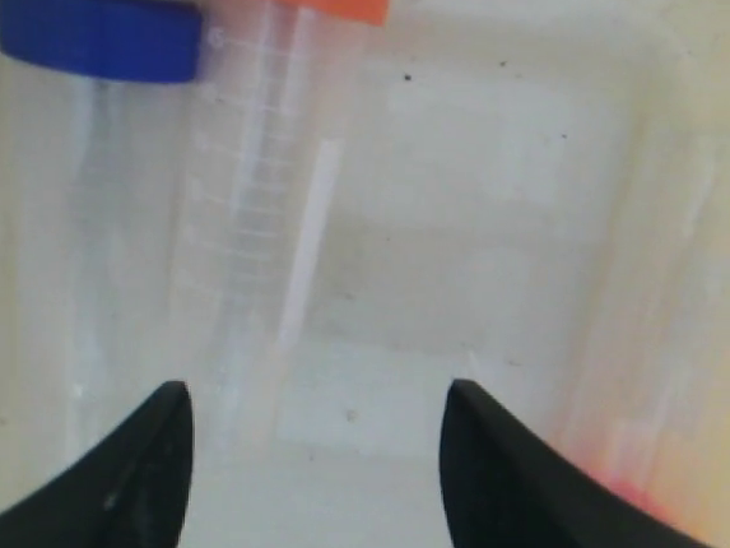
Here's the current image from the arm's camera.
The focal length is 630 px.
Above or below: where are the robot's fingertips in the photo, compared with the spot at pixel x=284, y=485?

Above.

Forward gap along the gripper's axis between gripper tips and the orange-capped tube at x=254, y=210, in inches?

1.3 in.

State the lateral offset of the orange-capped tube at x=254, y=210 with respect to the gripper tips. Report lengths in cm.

Left by 1.4 cm.

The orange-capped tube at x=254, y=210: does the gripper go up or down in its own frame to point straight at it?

Up.

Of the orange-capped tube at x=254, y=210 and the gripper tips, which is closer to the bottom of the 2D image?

The gripper tips.

